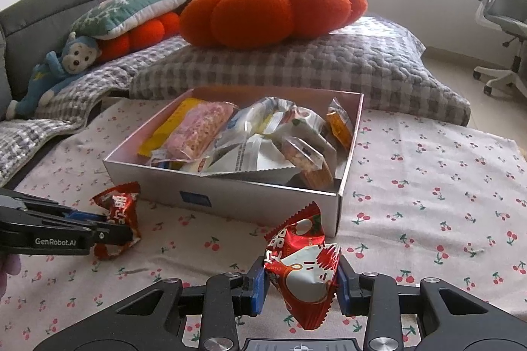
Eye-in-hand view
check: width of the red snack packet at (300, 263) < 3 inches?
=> Yes.
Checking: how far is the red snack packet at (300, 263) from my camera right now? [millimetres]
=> 123 millimetres.
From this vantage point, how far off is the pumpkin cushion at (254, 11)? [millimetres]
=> 369 millimetres.
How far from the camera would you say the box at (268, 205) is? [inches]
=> 8.7 inches.
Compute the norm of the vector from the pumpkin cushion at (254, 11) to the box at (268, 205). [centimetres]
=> 33.2 centimetres.
